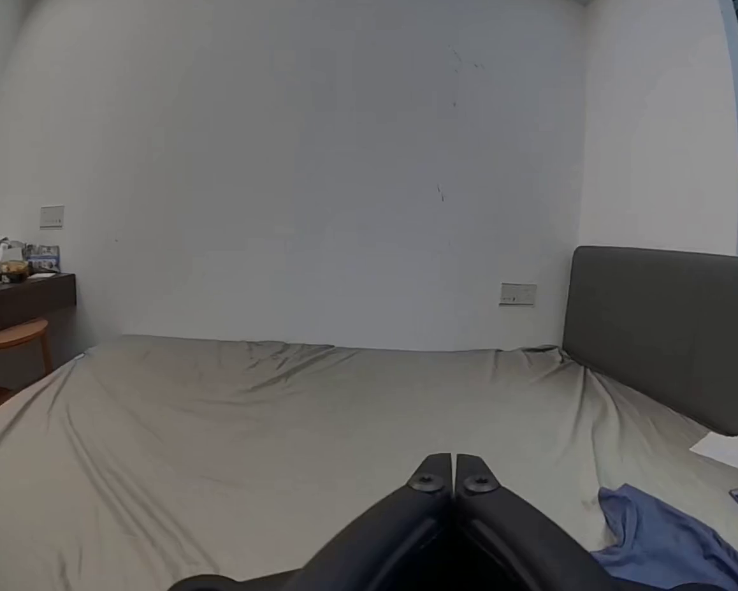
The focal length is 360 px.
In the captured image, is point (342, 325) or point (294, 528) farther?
point (342, 325)

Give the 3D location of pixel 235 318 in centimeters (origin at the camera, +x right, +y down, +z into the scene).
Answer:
(-53.9, 8.9, 141.5)

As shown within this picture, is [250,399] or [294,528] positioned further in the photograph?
[250,399]

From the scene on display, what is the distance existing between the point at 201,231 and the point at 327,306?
0.595 metres

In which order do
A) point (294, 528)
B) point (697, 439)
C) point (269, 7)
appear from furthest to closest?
point (269, 7), point (697, 439), point (294, 528)

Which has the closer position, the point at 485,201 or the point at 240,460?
the point at 240,460

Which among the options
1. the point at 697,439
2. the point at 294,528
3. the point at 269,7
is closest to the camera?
the point at 294,528

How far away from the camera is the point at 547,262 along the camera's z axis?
1463 mm

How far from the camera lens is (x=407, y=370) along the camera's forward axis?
1224 mm

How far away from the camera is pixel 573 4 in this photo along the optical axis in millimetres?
1274

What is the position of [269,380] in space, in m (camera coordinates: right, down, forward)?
(-0.312, 0.254, 1.082)

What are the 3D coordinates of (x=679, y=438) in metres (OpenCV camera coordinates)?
(0.771, 0.382, 0.641)

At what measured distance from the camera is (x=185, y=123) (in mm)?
1285

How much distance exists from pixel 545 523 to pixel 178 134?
1.638 metres

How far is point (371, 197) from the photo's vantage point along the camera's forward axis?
1382 mm

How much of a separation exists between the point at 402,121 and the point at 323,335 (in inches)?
35.65

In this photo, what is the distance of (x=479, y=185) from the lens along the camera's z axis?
1398 millimetres

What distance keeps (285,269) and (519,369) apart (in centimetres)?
96.5

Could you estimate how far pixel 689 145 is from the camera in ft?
2.591

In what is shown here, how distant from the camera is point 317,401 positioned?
0.953 m

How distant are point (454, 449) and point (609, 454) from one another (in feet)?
1.186

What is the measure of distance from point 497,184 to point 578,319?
67.8 cm

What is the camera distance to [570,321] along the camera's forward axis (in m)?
1.410
